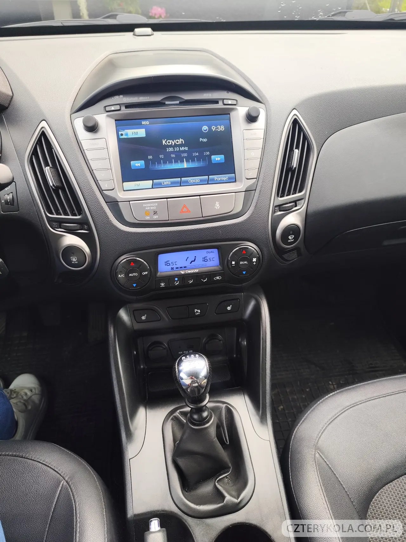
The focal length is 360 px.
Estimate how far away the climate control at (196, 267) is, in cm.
48.4
